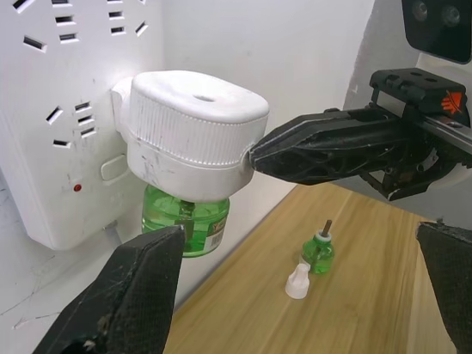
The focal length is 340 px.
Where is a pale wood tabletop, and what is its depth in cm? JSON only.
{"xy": [361, 344], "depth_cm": 35.9}
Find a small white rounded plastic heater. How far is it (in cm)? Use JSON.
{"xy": [193, 129], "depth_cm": 12.2}
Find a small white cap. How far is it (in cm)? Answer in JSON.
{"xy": [298, 280], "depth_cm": 38.9}
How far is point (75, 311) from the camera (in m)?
0.06
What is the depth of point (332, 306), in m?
0.40
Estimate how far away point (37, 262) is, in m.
0.19
